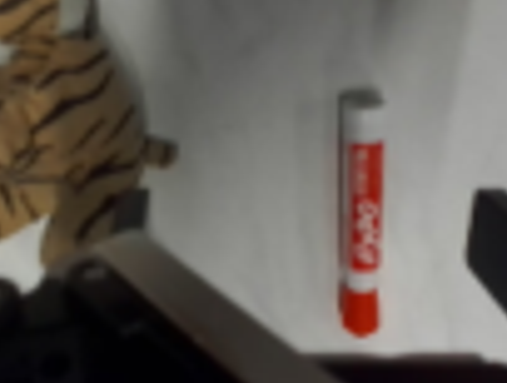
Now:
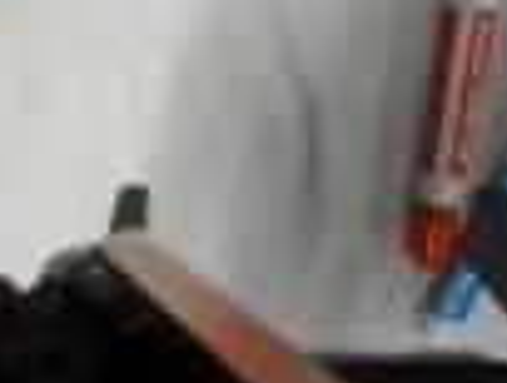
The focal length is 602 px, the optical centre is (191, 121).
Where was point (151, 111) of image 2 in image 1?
[431, 222]
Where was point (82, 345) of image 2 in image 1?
on the gripper
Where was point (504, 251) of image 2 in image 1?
on the gripper
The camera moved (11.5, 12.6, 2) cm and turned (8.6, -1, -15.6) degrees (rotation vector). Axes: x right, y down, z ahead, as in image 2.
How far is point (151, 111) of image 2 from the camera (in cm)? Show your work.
Match in image 1: (431, 222)
Lens distortion: small
With the camera's turn undone = (431, 222) rotated by (-8.6, 1, 15.6) degrees = (404, 385)
Disparity in y = 385 - 111 = 274 px
Pixels from centre = 385 - 121 = 264 px
Depth = (focal length * move down - pixels from centre * move ahead) / disparity = (602 * 12.6 - 264 * 2) / 274 = (7585.2 - 528) / 274 = 7057.2 / 274 = 25.8 cm
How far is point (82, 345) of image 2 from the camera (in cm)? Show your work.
Match in image 1: it moves with the camera, so can't triangulate
Depth: about 10.1 cm
